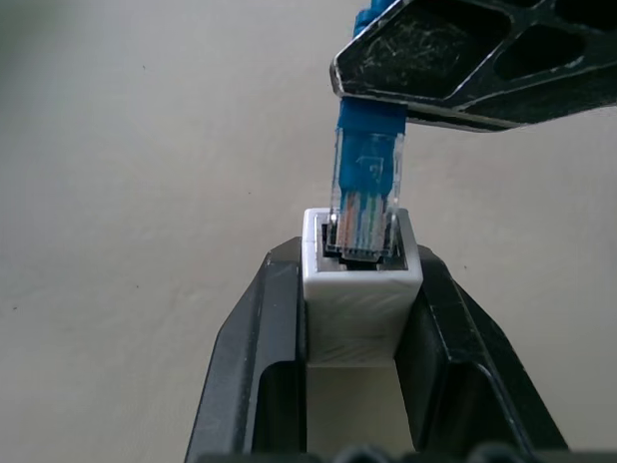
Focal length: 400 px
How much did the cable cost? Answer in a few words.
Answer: Can't tell from the photo.
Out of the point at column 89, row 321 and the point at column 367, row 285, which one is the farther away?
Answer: point at column 89, row 321
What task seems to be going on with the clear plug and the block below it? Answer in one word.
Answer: Insertion
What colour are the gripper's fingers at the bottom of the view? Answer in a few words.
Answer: Black.
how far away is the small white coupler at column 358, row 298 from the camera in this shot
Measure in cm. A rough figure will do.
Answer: 7
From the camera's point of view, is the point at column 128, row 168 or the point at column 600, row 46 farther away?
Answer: point at column 128, row 168
